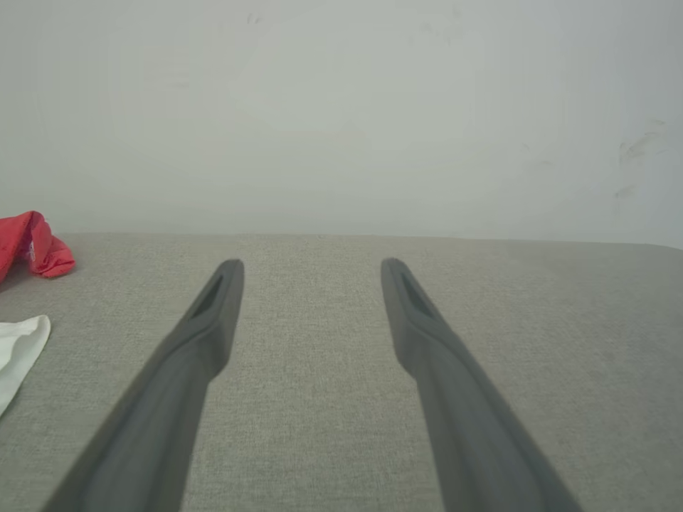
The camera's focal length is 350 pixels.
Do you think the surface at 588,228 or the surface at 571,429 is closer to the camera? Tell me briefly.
The closer one is the surface at 571,429.
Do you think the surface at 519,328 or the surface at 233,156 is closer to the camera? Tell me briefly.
The closer one is the surface at 519,328.
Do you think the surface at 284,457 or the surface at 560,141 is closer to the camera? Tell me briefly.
The closer one is the surface at 284,457.
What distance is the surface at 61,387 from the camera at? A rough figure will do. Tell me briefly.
9in.
